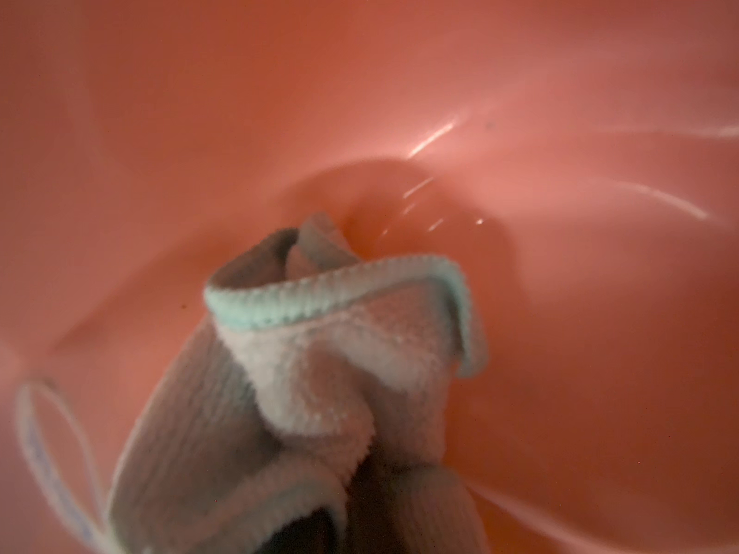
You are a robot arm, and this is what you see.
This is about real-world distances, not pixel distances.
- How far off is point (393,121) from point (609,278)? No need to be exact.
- Around 2 inches.
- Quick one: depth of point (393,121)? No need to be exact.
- About 3 inches from the camera.
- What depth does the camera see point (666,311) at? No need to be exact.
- Close to 3 inches.
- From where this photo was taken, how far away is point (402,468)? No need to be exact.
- Roughly 3 inches from the viewpoint.
